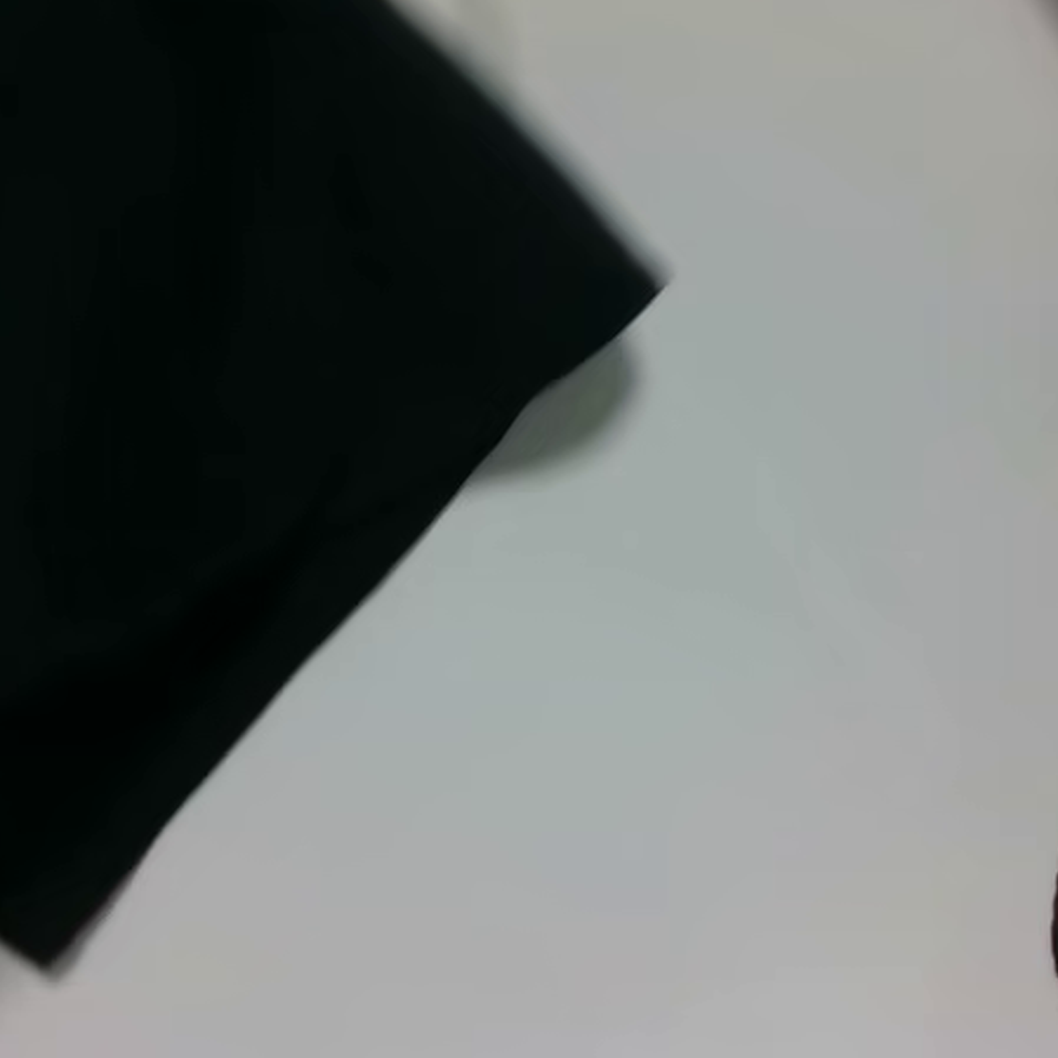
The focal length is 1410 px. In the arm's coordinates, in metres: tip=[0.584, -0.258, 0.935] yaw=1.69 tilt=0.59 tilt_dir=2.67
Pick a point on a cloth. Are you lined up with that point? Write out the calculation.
Cloth: at (144, 281)
Spot straight below the gripper: (173, 729)
Offset right in the picture ~ -0.007 m
Offset up in the picture ~ 0.092 m
Picture right, in the arm's axes = (cos(yaw), sin(yaw)) = (cos(1.69), sin(1.69)) = (-0.119, 0.993)
Picture up, in the arm's axes = (-sin(yaw), cos(yaw)) = (-0.993, -0.119)
Move = offset right * picture right + offset up * picture up = -0.007 * (-0.119, 0.993) + 0.092 * (-0.993, -0.119) = (-0.091, -0.018) m
Goal = tip + move = (0.584, -0.258) + (-0.091, -0.018) = (0.493, -0.276) m
Length of the move = sqrt((-0.091)**2 + (-0.018)**2) = 0.093 m
Lined up (within 0.02 m)? 0.093 >= 0.02, so no
